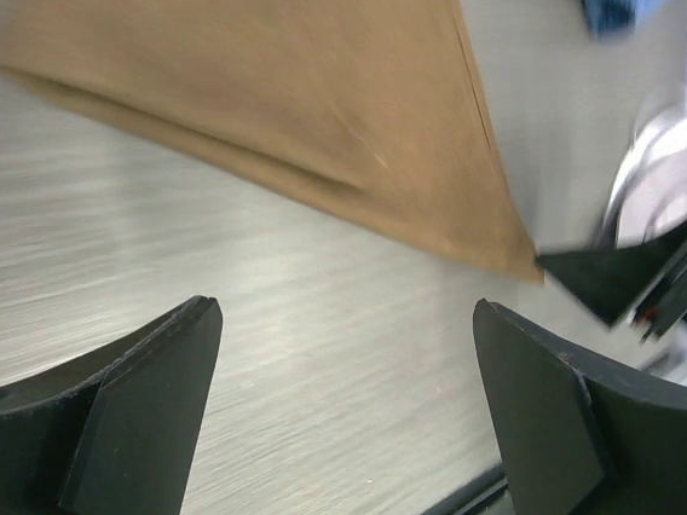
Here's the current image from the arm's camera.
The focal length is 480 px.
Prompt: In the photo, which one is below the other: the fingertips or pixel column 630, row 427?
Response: pixel column 630, row 427

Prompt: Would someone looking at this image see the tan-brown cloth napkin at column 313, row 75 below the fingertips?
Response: no

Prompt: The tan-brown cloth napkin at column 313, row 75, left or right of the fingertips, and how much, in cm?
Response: 2.3 cm left

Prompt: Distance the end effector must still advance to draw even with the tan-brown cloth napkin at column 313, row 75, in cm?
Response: 20.3 cm

